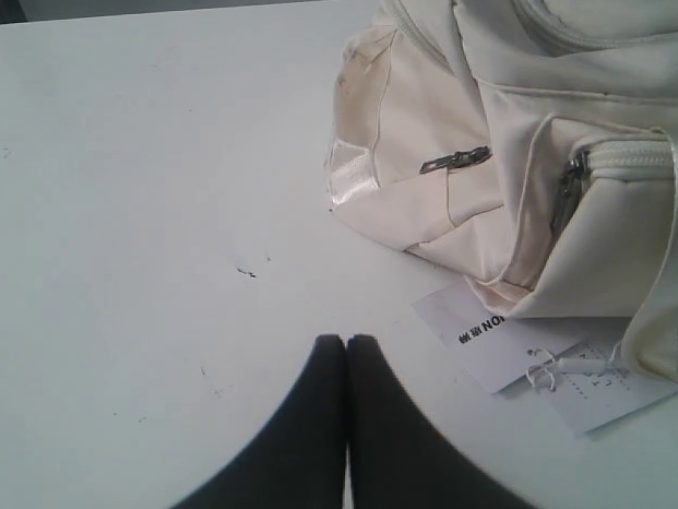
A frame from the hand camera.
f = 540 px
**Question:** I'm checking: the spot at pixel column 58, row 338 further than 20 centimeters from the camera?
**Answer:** yes

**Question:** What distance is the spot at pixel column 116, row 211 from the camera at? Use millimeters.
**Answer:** Approximately 387 millimeters.

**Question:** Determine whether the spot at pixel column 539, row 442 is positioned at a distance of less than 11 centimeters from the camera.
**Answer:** no

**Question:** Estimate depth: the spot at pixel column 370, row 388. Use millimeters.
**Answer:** 92 millimeters or so.

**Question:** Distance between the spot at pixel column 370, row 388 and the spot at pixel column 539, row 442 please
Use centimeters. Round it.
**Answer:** Roughly 19 centimeters.

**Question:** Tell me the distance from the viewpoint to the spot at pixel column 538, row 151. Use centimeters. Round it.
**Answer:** Estimated at 21 centimeters.

